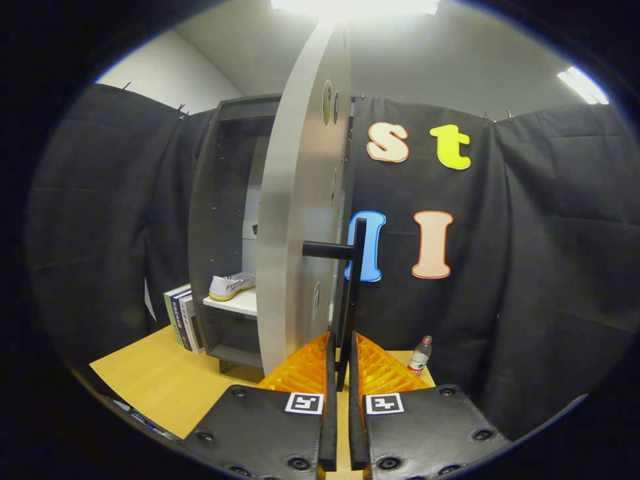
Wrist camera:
<question>Can you measure the spot at [486, 240] to the cabinet at [227, 200]? Round it.</question>
<answer>Around 37 inches, point to point.</answer>
<question>How far back from the lens is the shoe at [232, 286]? Round it.</question>
<answer>Somewhere near 22 inches.</answer>
<question>Please compute the straight-line distance between the shoe at [232, 286] and the spot at [478, 301]. Round it.</question>
<answer>35 inches</answer>
<question>Estimate how far from the lens the cabinet at [227, 200] is. Round it.</question>
<answer>The cabinet at [227, 200] sits about 25 inches away.</answer>
<question>Depth of the spot at [171, 305] from the viewer? Round it.</question>
<answer>I'd say 23 inches.</answer>
<question>Please report the distance between the lens and the spot at [465, 339]. Round it.</question>
<answer>I'd say 27 inches.</answer>
